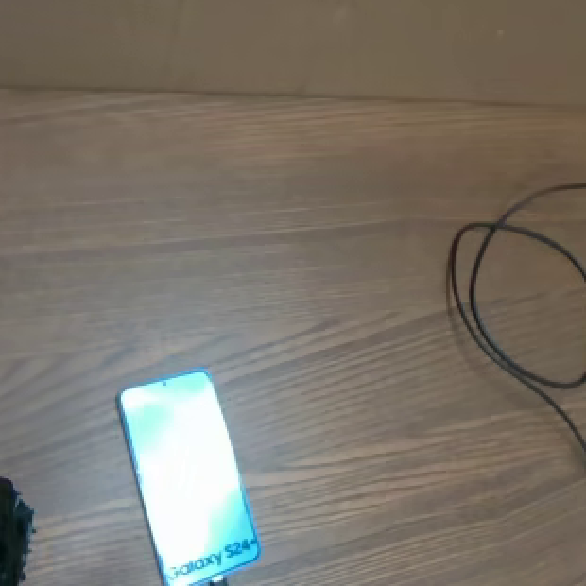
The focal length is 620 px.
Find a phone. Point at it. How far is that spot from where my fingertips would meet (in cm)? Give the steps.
Where the fingertips would meet: pixel (321, 513), depth: about 9.5 cm
Phone: pixel (188, 477), depth: about 48.0 cm
Ahead = object depth - fingertip depth = 48.0 - 9.5 = 38.5 cm
Right of the fingertips: about -10.8 cm
Down from the fingertips: about 10.8 cm
Straight-line distance = sqrt(ahead^2 + right^2 + down^2) = sqrt(38.5^2 + (-10.8)^2 + 10.8^2) = 41.4 cm
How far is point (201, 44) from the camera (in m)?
0.564
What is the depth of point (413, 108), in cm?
73.0
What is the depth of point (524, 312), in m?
0.675
